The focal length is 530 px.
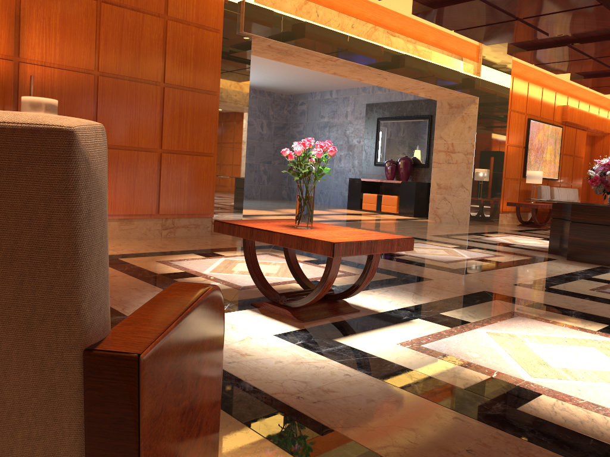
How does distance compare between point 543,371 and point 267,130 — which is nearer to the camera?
point 543,371

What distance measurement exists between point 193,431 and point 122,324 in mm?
363

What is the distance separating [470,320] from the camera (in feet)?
11.3

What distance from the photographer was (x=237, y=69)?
7131 millimetres

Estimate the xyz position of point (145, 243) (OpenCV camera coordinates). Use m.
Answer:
(-1.82, 0.41, 6.02)

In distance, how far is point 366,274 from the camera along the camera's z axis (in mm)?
3317

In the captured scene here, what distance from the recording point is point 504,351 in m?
2.85

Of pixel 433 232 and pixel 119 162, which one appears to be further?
pixel 433 232

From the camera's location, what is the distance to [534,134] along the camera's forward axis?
13126 mm

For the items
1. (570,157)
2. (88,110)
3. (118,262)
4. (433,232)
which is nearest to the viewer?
(118,262)

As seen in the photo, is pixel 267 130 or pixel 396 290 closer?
pixel 396 290

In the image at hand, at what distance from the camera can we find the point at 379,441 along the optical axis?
1.79 m

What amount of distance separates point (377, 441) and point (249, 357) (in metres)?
0.89

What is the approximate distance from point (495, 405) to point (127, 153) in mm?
5124

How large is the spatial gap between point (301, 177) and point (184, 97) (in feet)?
12.2

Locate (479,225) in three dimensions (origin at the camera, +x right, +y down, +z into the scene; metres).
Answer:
(3.85, 0.39, 11.63)

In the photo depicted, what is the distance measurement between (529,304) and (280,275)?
6.59 feet

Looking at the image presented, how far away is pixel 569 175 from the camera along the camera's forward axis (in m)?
15.0

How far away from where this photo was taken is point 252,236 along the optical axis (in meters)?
3.34

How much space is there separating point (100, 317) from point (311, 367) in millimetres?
1655

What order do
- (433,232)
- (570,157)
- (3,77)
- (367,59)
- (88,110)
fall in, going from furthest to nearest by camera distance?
1. (570,157)
2. (433,232)
3. (367,59)
4. (88,110)
5. (3,77)

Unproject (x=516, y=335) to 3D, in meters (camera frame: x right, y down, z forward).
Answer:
(1.27, 0.77, 3.16)

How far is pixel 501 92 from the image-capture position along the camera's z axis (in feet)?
38.8
